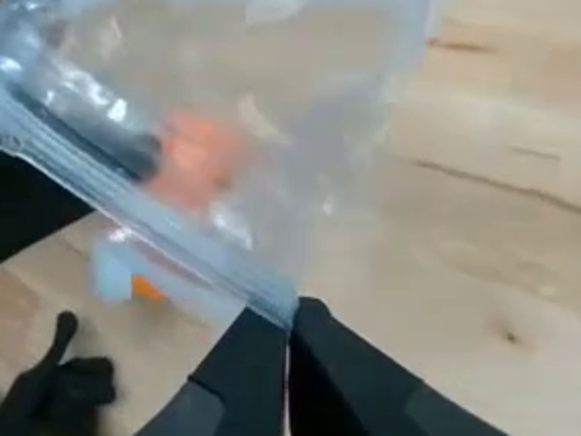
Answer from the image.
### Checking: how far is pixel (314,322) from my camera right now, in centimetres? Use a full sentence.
The camera sees pixel (314,322) at a depth of 9.5 centimetres.

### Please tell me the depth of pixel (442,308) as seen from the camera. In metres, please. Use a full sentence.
The depth of pixel (442,308) is 0.340 metres.

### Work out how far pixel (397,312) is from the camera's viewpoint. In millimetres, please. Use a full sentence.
The distance between the lens and pixel (397,312) is 351 millimetres.

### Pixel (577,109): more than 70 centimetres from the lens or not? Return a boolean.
false

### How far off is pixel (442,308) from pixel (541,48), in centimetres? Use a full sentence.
The real-world distance between pixel (541,48) and pixel (442,308) is approximately 13.8 centimetres.

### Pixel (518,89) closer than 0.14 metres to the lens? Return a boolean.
false

